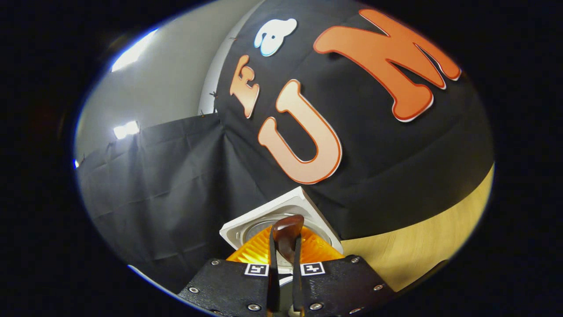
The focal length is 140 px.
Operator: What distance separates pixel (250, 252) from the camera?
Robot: Around 8.3 centimeters.
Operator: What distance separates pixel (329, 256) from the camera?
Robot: Around 7.5 centimeters.
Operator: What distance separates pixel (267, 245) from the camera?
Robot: Around 9.3 centimeters.
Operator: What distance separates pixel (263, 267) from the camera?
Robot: Around 6.0 centimeters.
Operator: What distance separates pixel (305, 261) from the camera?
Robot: Around 7.2 centimeters.
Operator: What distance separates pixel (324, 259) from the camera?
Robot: Around 7.2 centimeters.
